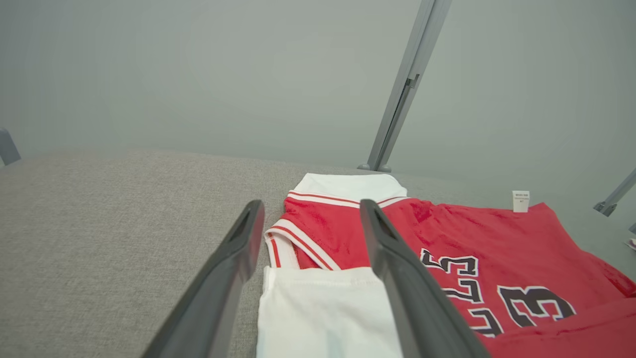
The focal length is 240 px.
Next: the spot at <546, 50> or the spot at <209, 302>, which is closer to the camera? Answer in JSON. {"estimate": "spot at <209, 302>"}
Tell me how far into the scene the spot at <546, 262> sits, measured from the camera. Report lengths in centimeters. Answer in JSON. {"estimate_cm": 27.1}
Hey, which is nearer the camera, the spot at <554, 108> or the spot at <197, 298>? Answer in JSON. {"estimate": "spot at <197, 298>"}
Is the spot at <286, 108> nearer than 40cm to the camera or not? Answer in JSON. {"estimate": false}
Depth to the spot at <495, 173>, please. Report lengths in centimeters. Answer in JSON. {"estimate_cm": 81.7}
